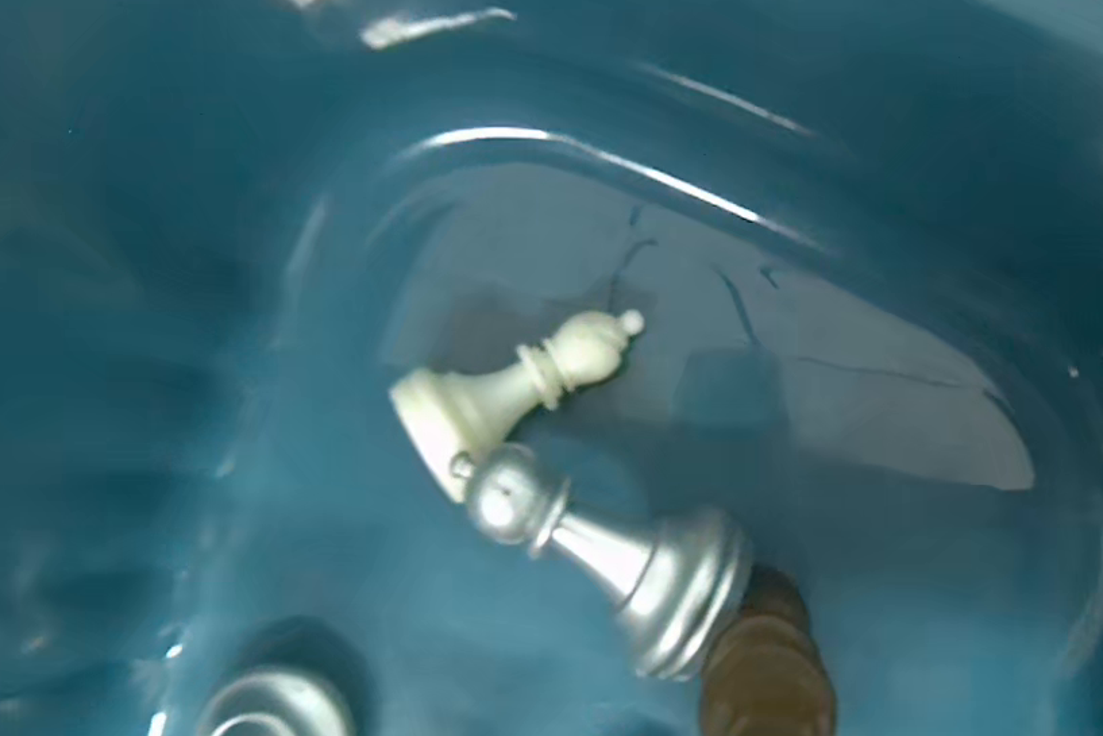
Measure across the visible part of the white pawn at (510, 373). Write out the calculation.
True span ≈ 3.2 cm
Opposite edges: (417, 450), (587, 311)
Span in the image = √((587 − 417)² + (450 − 311)²) = 220 px
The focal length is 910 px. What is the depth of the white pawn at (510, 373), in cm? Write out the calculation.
Distance = focal length × true span / span in the image = 910 × 3.2 / 220 = 13.2 cm
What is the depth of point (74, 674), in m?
0.137
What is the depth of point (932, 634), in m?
0.143
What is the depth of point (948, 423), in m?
0.140
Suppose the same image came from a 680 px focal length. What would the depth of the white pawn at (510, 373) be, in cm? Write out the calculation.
Distance = focal length × true span / span in the image = 680 × 3.2 / 220 = 9.9 cm
